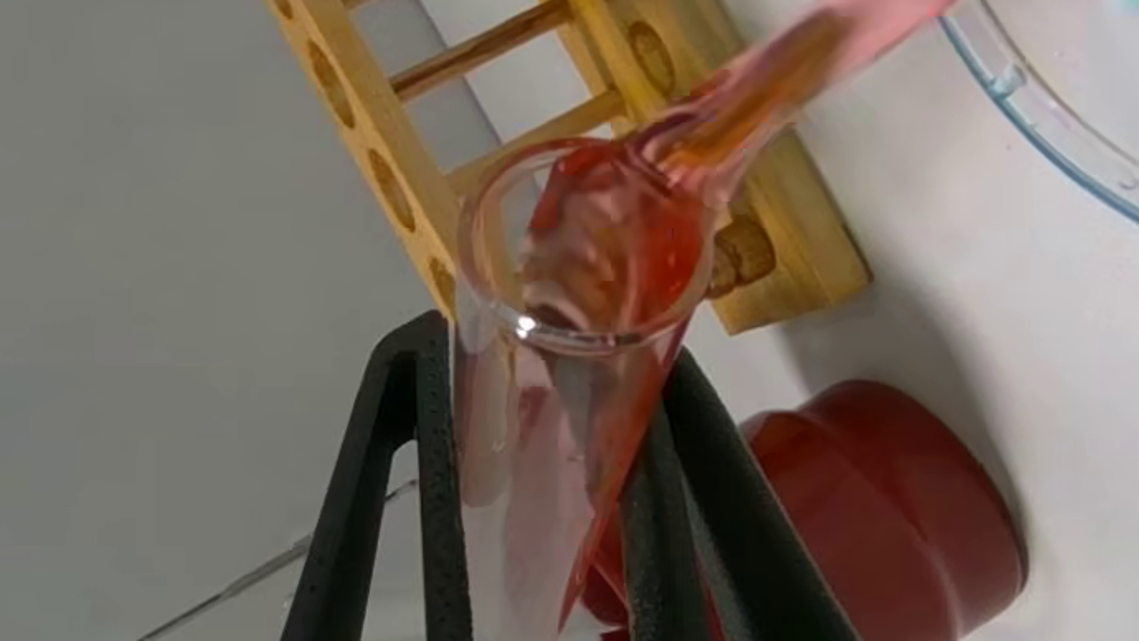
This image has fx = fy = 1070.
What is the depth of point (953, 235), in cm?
21.9
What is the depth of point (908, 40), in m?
0.201
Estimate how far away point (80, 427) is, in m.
0.450
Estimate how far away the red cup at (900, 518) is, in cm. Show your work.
Actual span ≈ 6.7 cm
Edge pixels: (821, 394), (970, 629)
Span in pixels = √((970 - 821)² + (629 - 394)²) = 278 px
Distance from the camera = focal length × actual span / span in pixels = 1070 × 6.7 / 278 = 25.8 cm
